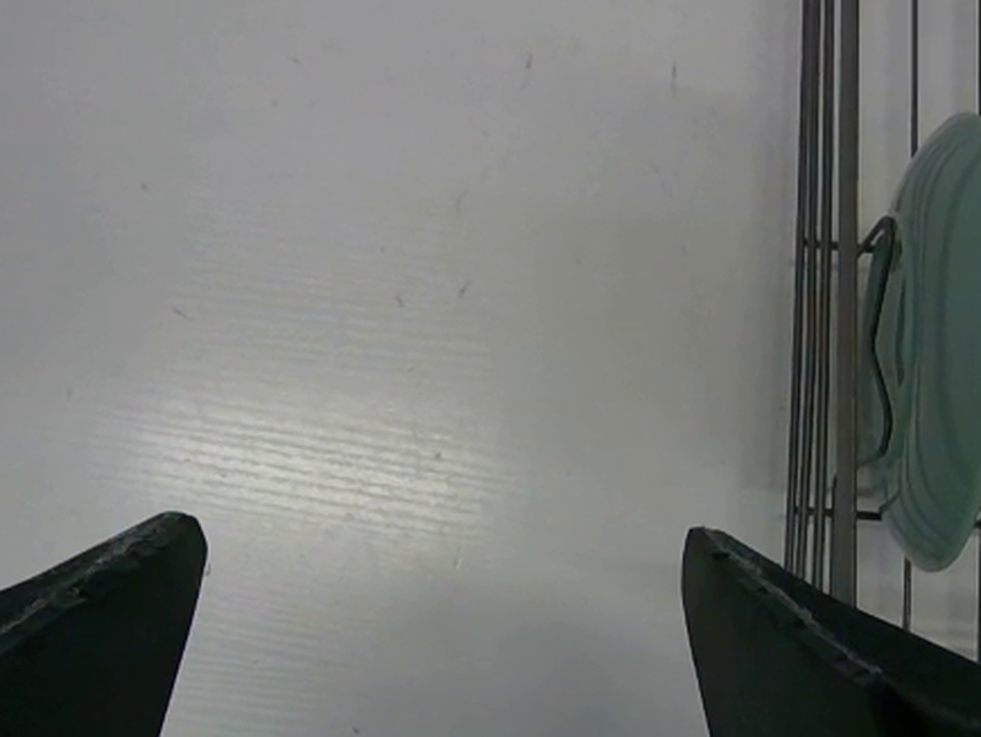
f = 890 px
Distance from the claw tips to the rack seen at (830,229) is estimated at 29.4 centimetres.
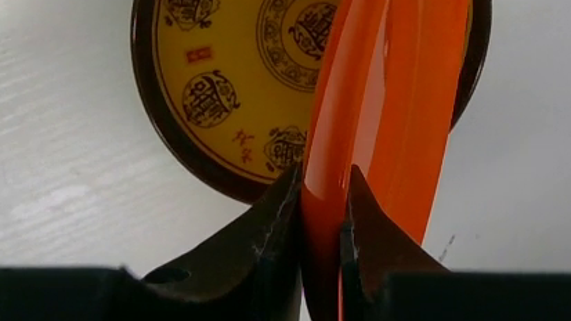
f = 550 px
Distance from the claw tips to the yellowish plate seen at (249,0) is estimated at 9.3 centimetres.
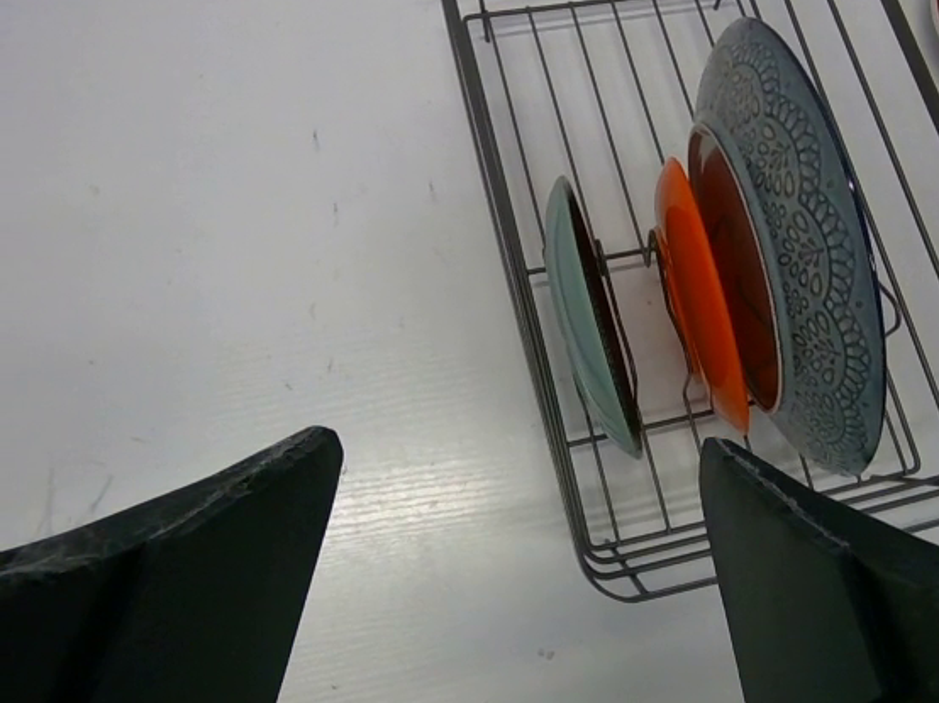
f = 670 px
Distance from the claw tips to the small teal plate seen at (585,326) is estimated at 14.1 centimetres.
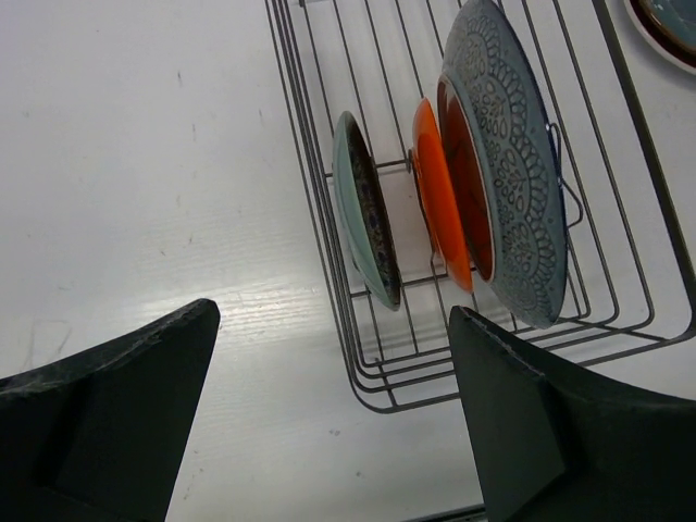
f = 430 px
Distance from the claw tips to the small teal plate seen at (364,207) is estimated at 12.2 centimetres.
